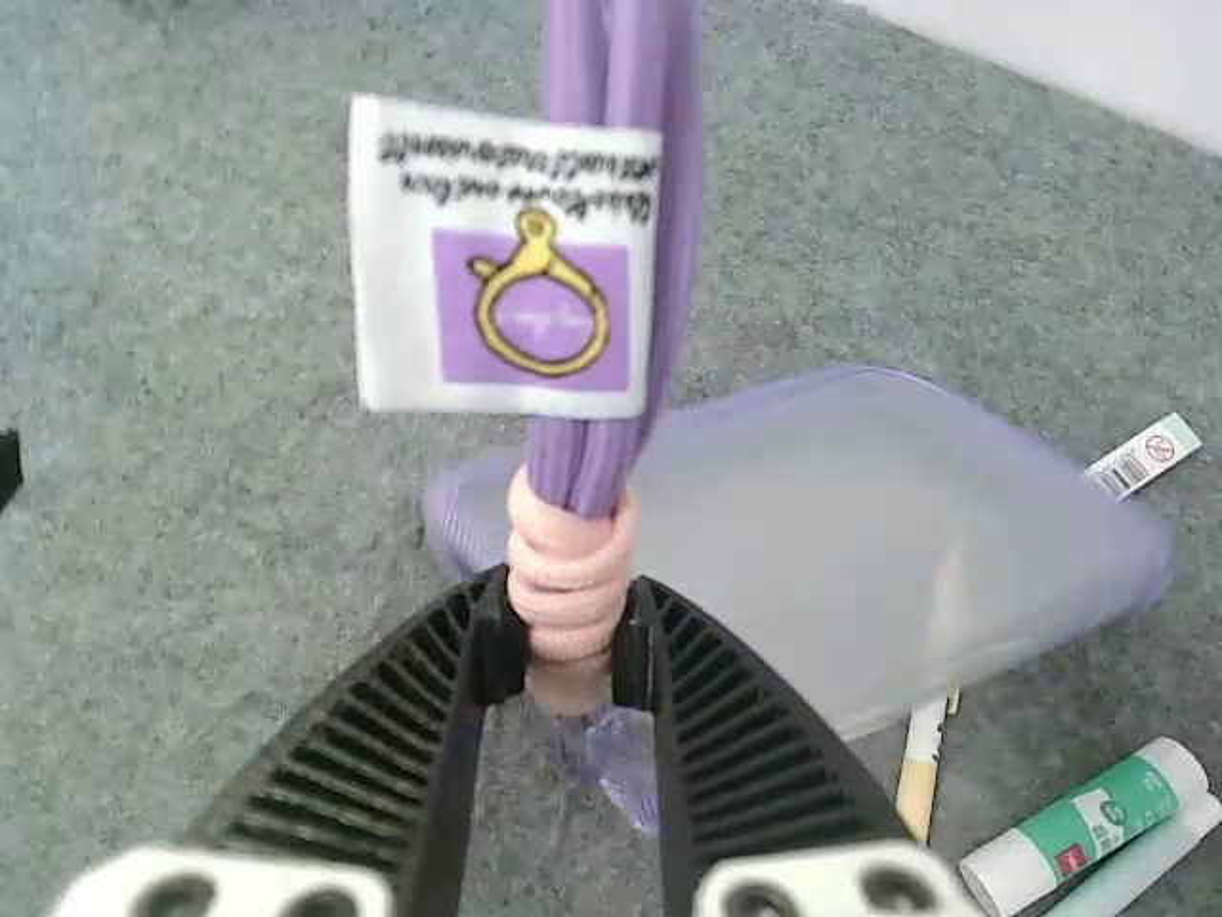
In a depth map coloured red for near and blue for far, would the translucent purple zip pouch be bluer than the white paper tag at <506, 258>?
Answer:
yes
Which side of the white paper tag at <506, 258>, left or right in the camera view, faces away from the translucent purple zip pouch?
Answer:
left
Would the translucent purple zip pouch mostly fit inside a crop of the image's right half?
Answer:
yes
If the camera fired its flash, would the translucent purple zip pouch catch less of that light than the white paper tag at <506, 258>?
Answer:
yes
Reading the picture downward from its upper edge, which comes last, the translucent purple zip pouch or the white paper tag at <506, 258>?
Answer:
the translucent purple zip pouch
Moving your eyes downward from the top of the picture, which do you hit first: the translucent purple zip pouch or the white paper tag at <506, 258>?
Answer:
the white paper tag
